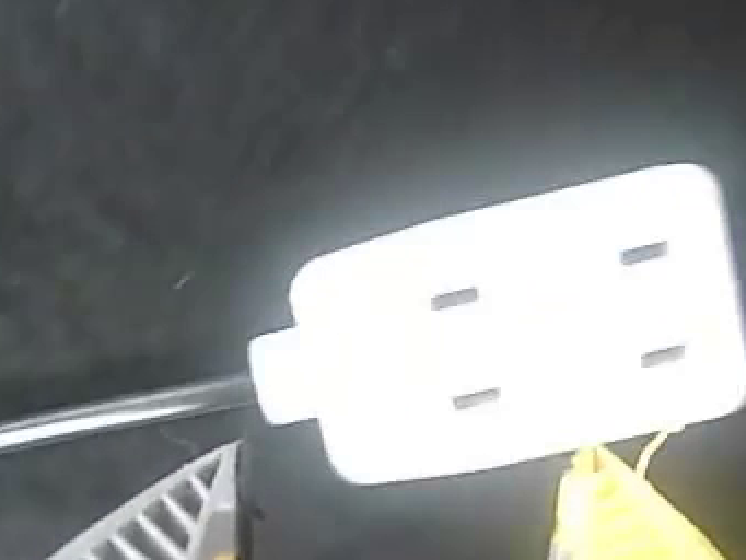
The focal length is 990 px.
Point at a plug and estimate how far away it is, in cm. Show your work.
Position in the image: (567, 318)
Endpoints: (257, 387), (736, 281)
Span in the image = √((736 − 257)² + (387 − 281)²) = 491 px
Real span ≈ 6.1 cm
Depth = focal length × real span / span in the image = 990 × 6.1 / 491 = 12.3 cm
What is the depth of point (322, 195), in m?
0.137
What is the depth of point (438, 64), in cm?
13.4
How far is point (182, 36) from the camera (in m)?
0.134
